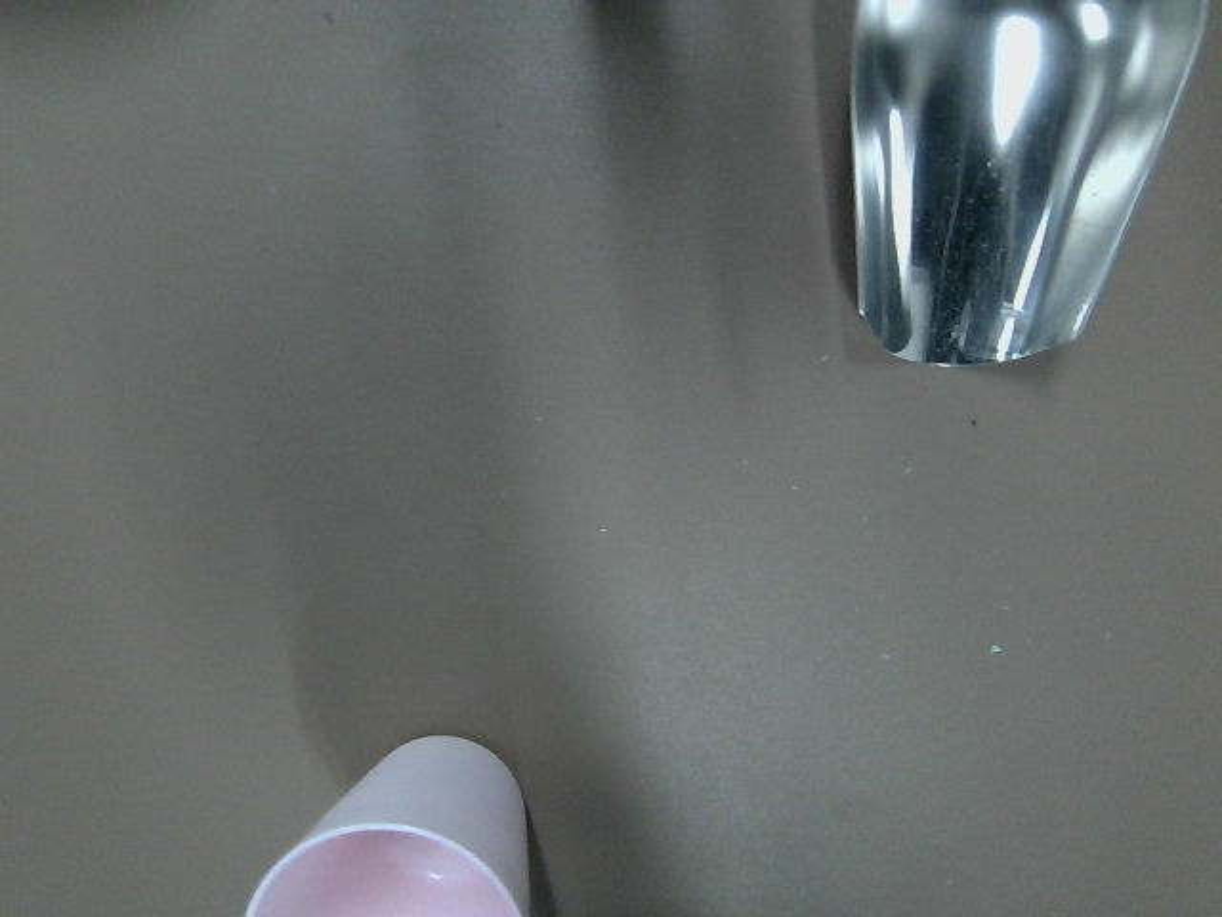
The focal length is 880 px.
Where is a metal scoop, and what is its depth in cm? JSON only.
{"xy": [1012, 119], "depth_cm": 25.7}
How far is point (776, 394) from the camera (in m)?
0.298
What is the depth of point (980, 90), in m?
0.256
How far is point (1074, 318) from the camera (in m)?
0.273
